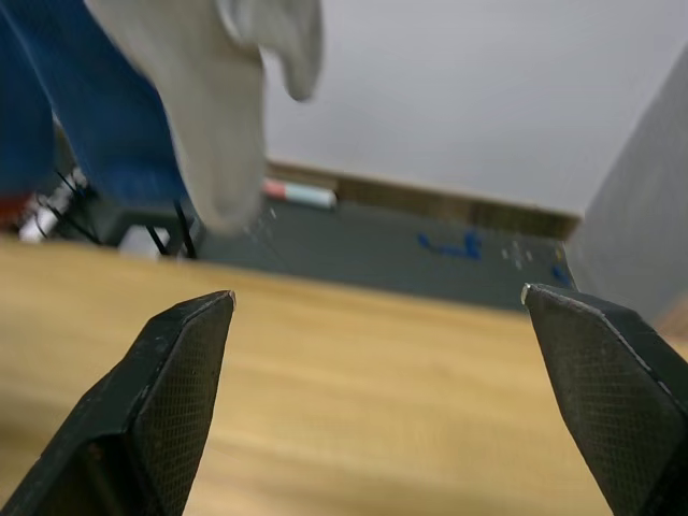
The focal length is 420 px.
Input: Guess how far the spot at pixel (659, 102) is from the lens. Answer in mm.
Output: 794 mm.
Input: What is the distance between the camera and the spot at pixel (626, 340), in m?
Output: 0.068 m.
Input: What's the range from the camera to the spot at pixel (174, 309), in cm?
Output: 8.1 cm.
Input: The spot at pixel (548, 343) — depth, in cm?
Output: 9.4 cm.
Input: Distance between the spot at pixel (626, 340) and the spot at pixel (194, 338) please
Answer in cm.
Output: 7.4 cm.
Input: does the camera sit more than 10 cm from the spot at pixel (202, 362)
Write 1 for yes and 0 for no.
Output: 0
